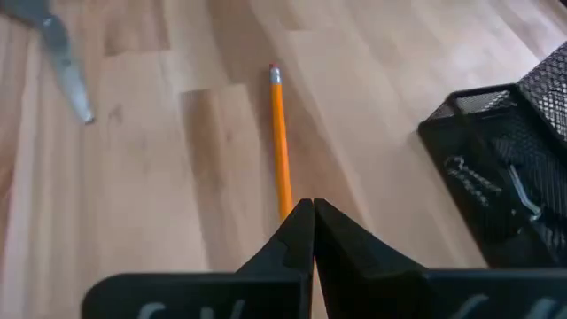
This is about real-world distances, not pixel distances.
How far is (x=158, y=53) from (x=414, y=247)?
205 millimetres

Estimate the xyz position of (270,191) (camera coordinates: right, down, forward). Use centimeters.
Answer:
(-1.1, 1.7, 16.3)

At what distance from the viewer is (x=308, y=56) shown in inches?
8.50

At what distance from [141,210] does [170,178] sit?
0.022 meters

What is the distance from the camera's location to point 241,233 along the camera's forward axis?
15.0 cm

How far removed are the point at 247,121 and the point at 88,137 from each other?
0.091 metres

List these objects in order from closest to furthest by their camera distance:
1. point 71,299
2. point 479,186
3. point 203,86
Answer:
point 71,299, point 479,186, point 203,86

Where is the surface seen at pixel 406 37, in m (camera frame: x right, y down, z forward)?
(0.099, -0.105, 0.242)

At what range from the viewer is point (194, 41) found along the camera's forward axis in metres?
0.207

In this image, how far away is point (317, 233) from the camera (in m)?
0.085

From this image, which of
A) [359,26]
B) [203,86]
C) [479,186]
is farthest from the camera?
[359,26]

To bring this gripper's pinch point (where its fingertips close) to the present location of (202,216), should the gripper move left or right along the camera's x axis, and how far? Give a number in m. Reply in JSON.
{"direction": "left", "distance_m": 0.056}

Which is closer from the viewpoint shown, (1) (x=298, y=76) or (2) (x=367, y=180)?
(2) (x=367, y=180)

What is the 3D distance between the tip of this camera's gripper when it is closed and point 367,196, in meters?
0.070

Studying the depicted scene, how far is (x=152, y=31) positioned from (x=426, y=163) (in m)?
0.212

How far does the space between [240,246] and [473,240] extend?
13.4 cm

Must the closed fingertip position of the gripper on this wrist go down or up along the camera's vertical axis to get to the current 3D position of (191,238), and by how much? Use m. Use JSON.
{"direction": "down", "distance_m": 0.021}

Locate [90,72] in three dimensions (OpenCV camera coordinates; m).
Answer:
(-0.128, -0.057, 0.182)

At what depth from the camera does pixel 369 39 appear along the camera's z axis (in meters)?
0.235

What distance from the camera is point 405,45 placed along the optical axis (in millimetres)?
237

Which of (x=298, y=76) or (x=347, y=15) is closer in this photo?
(x=298, y=76)

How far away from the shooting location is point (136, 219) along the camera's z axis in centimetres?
14.6

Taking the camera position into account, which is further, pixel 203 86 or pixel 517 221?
pixel 203 86

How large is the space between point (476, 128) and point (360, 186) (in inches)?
2.88

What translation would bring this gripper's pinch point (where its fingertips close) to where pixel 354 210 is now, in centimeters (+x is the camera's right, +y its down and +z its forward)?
(2.7, 1.0, 5.6)

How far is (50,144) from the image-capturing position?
15.7 cm

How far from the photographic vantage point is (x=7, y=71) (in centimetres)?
17.4
